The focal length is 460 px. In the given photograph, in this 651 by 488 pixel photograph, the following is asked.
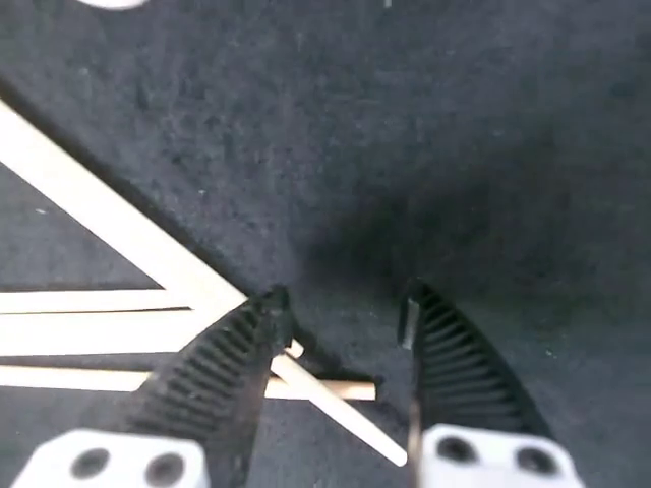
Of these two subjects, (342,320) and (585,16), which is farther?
(342,320)

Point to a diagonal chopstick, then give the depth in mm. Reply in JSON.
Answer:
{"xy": [113, 218], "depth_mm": 129}

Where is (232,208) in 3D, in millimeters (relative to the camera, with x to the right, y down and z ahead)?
(-24, -8, 126)

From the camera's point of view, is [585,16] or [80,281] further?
[80,281]

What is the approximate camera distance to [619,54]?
105 mm

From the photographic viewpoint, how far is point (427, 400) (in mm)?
89

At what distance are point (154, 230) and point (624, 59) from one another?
0.125m

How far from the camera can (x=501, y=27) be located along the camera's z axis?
0.105 m

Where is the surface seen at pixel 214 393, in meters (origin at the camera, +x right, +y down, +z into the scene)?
(-0.021, 0.031, 0.092)

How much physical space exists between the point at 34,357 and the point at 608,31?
18.4 cm

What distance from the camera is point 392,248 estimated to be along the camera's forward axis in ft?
0.416

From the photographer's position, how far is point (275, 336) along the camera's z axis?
0.121 meters

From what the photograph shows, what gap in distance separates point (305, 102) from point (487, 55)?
0.044 meters

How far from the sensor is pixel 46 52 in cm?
11.3

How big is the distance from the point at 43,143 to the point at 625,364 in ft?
0.574

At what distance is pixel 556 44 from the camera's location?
105mm

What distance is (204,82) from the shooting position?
11.3 centimetres
